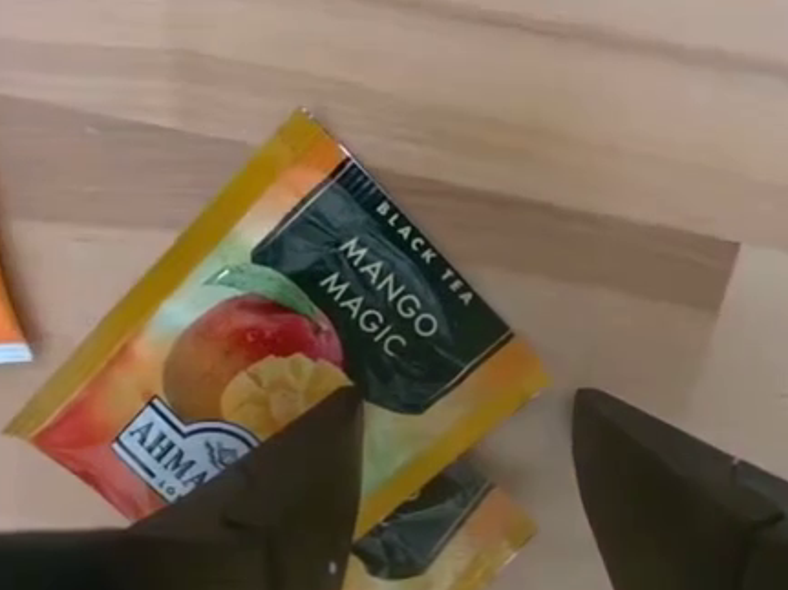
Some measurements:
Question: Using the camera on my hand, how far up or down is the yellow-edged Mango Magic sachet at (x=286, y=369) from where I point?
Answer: Up: 0.8 cm.

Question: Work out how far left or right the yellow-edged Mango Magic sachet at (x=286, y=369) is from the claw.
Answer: Left: 3.4 cm.

